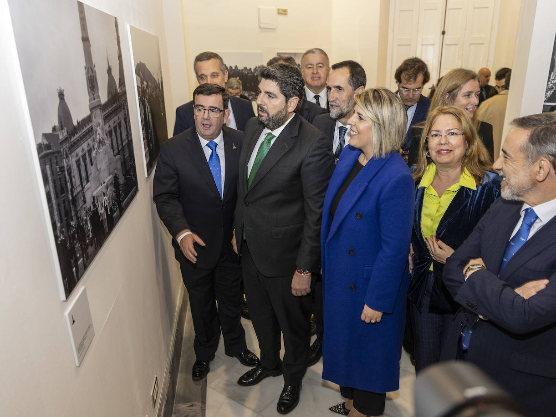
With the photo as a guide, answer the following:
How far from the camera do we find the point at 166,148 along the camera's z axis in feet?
9.46

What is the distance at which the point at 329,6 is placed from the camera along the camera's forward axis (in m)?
7.64

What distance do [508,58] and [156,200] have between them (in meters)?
8.63

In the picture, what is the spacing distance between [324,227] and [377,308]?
0.56m

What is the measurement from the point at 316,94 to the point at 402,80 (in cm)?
97

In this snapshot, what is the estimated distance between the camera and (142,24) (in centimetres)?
309

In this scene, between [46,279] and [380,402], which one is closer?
[46,279]

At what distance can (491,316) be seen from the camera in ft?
5.51

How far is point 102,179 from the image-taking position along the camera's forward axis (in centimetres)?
175

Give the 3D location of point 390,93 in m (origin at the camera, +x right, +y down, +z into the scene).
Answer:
(0.61, -0.63, 2.21)

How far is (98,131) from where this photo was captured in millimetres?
1734

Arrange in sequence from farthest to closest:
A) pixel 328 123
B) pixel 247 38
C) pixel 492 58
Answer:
pixel 492 58
pixel 247 38
pixel 328 123

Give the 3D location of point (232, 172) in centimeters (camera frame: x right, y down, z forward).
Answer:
(-33, -27, 297)

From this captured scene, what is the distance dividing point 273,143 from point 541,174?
1435mm

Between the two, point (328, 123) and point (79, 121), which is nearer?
point (79, 121)

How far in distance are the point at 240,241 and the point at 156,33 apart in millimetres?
2437

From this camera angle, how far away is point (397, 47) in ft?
29.8

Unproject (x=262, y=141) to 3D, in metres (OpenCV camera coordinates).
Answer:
(-0.11, -0.45, 2.69)

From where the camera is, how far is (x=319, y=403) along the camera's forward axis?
10.0ft

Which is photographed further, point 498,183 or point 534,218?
point 498,183

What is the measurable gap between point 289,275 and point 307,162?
2.59 ft

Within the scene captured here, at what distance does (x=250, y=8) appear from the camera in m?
6.69

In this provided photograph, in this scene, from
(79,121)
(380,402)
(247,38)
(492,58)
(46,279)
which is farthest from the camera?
(492,58)
